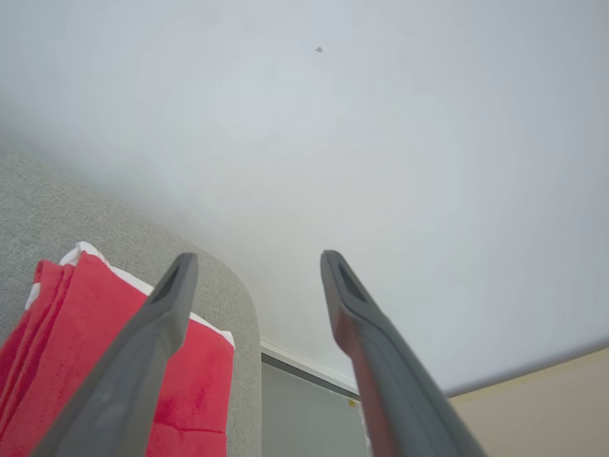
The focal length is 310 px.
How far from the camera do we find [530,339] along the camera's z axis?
65.3cm

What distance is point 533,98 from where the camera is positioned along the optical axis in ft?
1.205

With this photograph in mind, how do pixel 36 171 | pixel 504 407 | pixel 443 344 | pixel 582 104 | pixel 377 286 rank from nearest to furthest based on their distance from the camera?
pixel 36 171 < pixel 582 104 < pixel 377 286 < pixel 443 344 < pixel 504 407

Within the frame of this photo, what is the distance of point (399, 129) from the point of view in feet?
1.236

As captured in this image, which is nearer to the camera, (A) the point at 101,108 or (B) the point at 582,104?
(A) the point at 101,108

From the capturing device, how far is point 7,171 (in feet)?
0.682

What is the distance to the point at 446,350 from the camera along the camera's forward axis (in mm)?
662

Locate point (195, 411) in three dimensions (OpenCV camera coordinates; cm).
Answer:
(-6.5, 11.0, 17.1)

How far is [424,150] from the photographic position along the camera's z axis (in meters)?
0.393

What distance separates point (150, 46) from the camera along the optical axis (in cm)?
30.4

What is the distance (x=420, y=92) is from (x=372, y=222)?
0.171 metres

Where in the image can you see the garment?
(85, 355)

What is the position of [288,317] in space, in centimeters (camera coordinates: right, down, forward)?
(-3.0, 16.4, 56.6)

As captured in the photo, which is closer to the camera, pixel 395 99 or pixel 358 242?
pixel 395 99

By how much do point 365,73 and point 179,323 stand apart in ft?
1.089

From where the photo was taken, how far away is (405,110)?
364mm

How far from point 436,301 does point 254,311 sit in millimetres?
352

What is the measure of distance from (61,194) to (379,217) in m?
0.372
